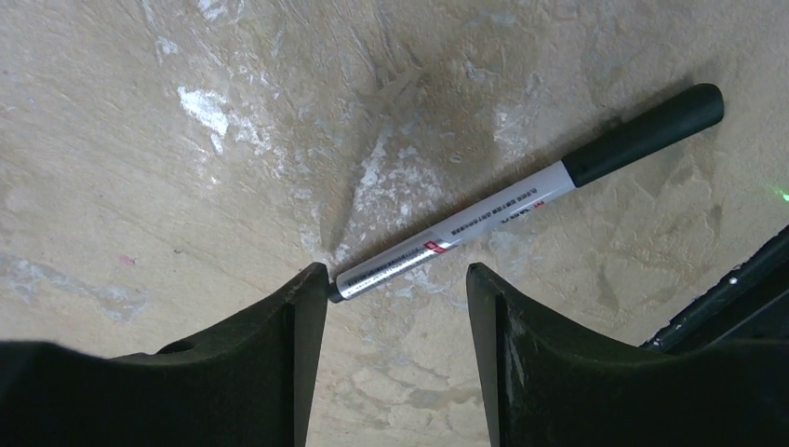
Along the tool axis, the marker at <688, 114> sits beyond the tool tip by 0.014 metres.
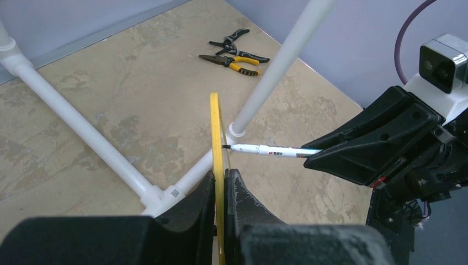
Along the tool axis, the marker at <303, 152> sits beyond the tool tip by 0.070 metres.
